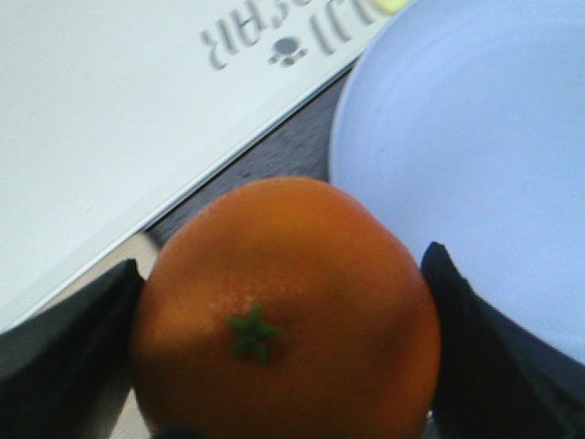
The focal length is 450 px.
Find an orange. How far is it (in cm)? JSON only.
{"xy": [285, 265], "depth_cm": 8.7}
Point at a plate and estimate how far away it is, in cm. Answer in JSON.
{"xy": [458, 136], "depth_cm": 23.2}
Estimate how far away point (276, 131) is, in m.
0.245
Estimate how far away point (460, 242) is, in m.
0.214
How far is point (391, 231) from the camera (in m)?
0.217
